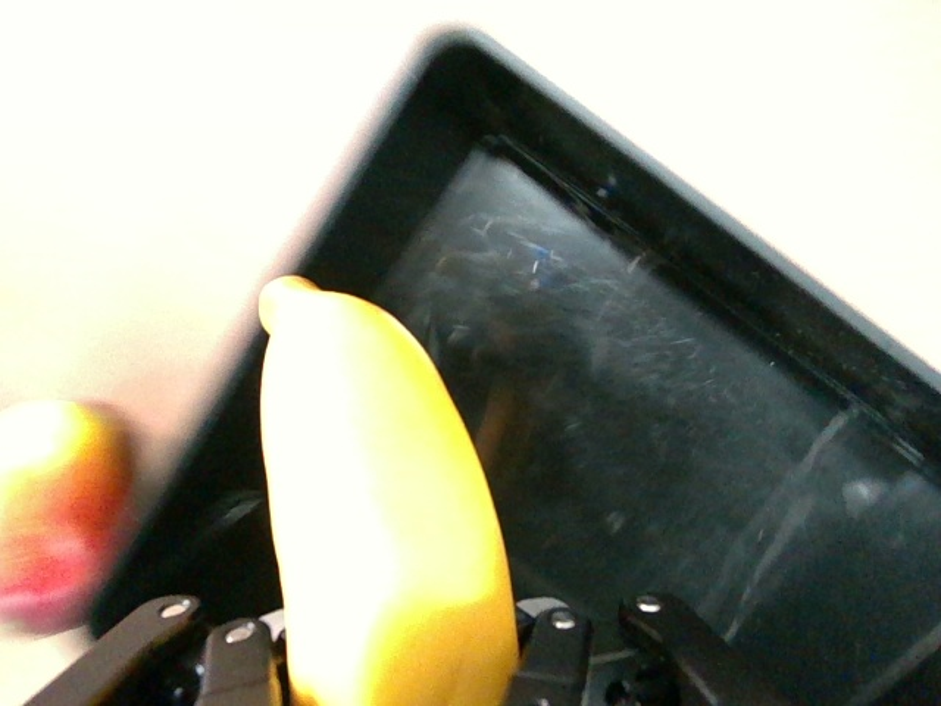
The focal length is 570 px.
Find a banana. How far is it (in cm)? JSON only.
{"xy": [375, 500], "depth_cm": 9.5}
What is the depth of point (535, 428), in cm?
26.2
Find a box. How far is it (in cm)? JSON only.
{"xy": [663, 414], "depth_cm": 25.4}
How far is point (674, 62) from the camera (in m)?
0.22
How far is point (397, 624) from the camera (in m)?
0.09
